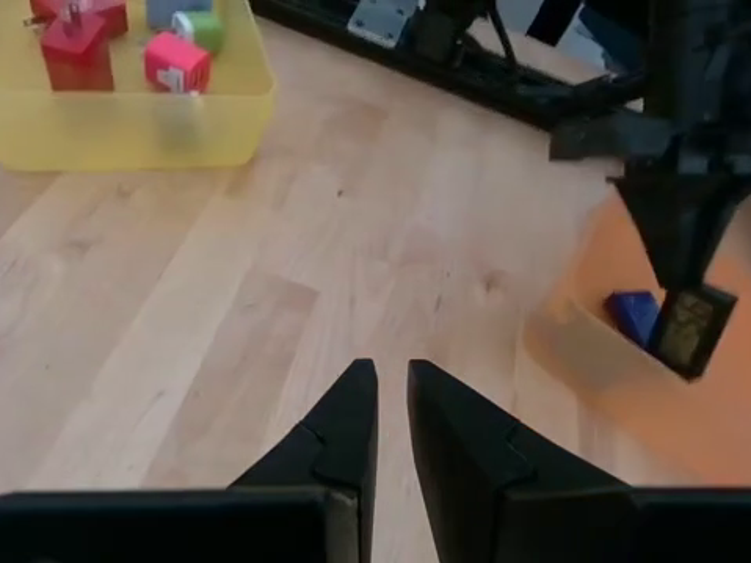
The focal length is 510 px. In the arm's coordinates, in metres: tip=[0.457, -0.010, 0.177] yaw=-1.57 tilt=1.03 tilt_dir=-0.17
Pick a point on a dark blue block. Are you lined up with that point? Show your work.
Dark blue block: at (632, 306)
Going straight down, the gripper lands at: (267, 542)
Error right in the picture ≈ 0.239 m
Error up in the picture ≈ 0.157 m
Picture right, in the arm's axes = (cos(yaw), sin(yaw)) = (cos(-1.57), sin(-1.57)) = (0.001, -1.000)
Picture up, in the arm's axes = (-sin(yaw), cos(yaw)) = (1.000, 0.001)
Move = error right × picture right + error up × picture up = 0.239 × (0.001, -1.000) + 0.157 × (1.000, 0.001) = (0.157, -0.239) m
Goal = tip + move = (0.457, -0.010) + (0.157, -0.239) = (0.614, -0.249) m
Distance to move = √(0.157² + (-0.239)²) = 0.286 m
Lined up (within 0.02 m)? 0.286 ≥ 0.02, so no
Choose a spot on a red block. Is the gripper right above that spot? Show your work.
Red block: at (176, 61)
Going straight down, the gripper lands at: (267, 542)
Error right in the picture ≈ -0.104 m
Error up in the picture ≈ 0.308 m
Picture right, in the arm's axes = (cos(yaw), sin(yaw)) = (cos(-1.57), sin(-1.57)) = (0.001, -1.000)
Picture up, in the arm's axes = (-sin(yaw), cos(yaw)) = (1.000, 0.001)
Move = error right × picture right + error up × picture up = -0.104 × (0.001, -1.000) + 0.308 × (1.000, 0.001) = (0.308, 0.104) m
Goal = tip + move = (0.457, -0.010) + (0.308, 0.104) = (0.765, 0.094) m
Distance to move = √(0.308² + 0.104²) = 0.325 m
Lined up (within 0.02 m)? 0.325 ≥ 0.02, so no
